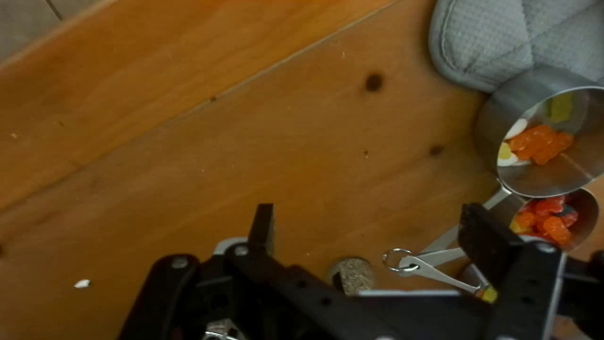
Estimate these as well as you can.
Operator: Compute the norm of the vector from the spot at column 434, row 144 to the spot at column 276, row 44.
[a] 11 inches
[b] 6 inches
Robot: [b]
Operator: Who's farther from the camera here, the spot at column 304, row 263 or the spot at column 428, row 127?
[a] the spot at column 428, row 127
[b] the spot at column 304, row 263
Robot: [b]
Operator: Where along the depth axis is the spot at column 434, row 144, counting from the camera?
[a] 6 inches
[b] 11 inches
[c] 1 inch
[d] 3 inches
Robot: [b]
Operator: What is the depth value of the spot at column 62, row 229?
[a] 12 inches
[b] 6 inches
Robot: [a]
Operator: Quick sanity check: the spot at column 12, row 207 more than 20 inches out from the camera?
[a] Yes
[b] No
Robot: [b]
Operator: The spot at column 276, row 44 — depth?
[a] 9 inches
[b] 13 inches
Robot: [a]
